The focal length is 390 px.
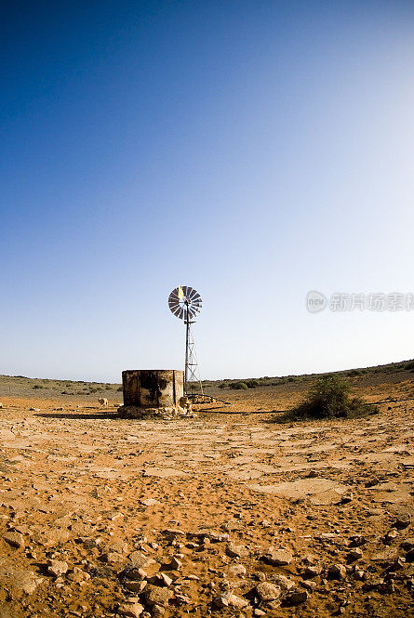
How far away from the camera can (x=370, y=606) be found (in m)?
2.44

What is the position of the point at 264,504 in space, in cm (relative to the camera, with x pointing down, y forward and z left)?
(221, 439, -65)

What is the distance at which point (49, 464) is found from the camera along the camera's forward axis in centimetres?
569

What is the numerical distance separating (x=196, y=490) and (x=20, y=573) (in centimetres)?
247

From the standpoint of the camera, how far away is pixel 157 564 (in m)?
3.06

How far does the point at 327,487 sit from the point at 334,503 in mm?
578

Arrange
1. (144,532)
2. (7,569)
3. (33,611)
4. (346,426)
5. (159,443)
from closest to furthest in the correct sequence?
(33,611) → (7,569) → (144,532) → (159,443) → (346,426)

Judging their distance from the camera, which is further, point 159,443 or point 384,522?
point 159,443

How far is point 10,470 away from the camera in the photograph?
5.05 m

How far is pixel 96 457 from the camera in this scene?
6480 mm

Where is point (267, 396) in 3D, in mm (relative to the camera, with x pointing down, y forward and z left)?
(5871, 25699, -3999)

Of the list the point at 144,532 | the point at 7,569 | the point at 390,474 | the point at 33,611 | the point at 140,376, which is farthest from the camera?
the point at 140,376

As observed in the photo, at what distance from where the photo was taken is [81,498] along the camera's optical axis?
14.2ft

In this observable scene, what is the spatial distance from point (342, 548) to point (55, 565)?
227 centimetres

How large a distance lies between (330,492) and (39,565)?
3.27m

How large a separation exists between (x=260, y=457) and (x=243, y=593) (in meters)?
4.25

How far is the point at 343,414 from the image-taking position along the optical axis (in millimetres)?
12349

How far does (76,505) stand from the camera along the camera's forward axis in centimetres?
410

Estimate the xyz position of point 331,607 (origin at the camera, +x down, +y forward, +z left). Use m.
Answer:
(1.91, 2.49, -0.79)

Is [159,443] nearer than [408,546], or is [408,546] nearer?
[408,546]

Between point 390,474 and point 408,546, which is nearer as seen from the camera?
point 408,546

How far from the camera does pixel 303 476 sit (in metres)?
5.43

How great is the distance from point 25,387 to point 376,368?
3690 cm
